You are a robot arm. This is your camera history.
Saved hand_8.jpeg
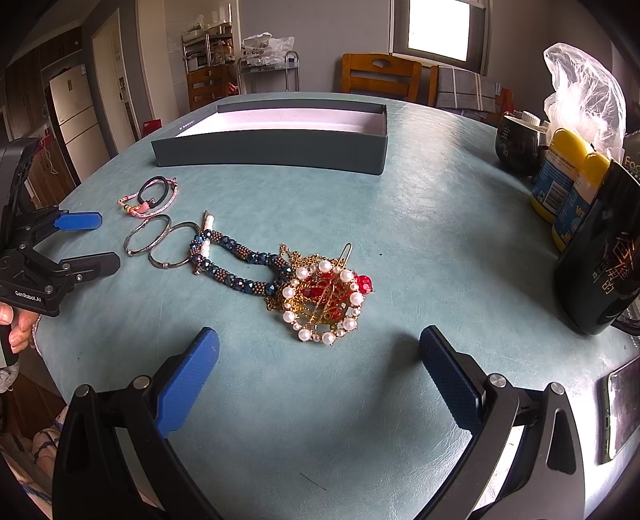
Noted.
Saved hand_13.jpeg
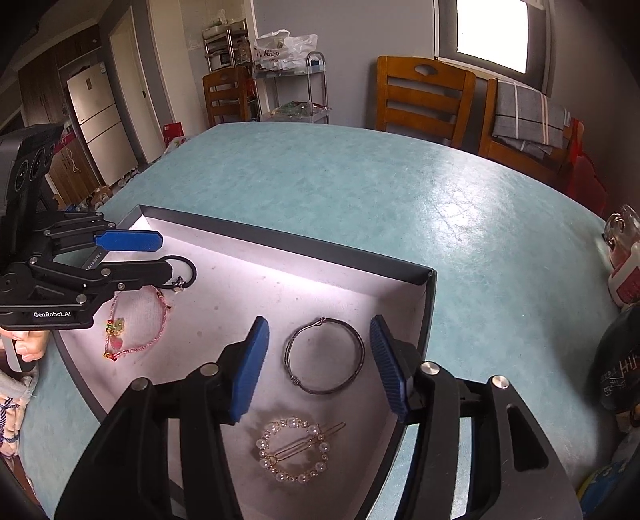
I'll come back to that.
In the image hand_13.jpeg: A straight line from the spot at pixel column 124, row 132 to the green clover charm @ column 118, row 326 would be 3.538 m long.
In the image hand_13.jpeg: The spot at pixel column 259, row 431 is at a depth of 0.114 m.
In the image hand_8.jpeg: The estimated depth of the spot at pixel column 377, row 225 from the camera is 0.175 m.
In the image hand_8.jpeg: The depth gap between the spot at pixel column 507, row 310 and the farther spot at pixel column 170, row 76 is 1.459 m.
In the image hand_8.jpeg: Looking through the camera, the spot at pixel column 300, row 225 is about 0.175 m away.
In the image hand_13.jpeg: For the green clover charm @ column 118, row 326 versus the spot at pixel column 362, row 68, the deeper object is the spot at pixel column 362, row 68.
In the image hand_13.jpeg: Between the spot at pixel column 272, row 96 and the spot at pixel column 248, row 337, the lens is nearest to the spot at pixel column 248, row 337.
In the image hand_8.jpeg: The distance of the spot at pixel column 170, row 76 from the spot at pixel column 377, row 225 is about 2.744 m.
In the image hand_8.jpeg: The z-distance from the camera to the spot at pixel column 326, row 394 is 0.098 m.
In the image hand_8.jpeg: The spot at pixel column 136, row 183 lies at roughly 0.251 m from the camera.
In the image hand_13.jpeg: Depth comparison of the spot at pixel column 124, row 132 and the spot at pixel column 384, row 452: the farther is the spot at pixel column 124, row 132.
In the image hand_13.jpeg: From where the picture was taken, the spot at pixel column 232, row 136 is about 0.432 m away.
